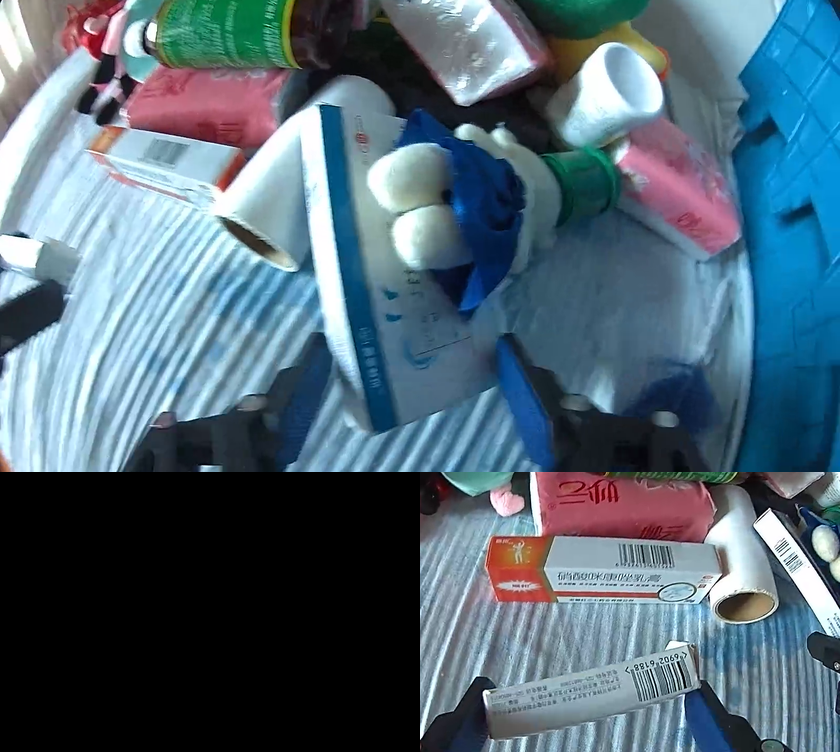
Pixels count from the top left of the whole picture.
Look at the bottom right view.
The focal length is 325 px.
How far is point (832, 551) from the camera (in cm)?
16.3
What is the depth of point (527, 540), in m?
0.176
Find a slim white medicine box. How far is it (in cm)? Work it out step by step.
Pixel: (568, 709)
Endpoints: (586, 671), (599, 720)
Size in pixels = sqrt((599 - 586)^2 + (720 - 671)^2) = 51 px
True size ≈ 1.6 cm
Depth = focal length * true size / size in pixels = 325 * 1.6 / 51 = 10.2 cm
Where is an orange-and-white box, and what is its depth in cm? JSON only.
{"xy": [605, 569], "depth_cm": 17.1}
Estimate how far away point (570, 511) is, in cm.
18.1
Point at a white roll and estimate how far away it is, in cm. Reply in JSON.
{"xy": [742, 559], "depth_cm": 17.2}
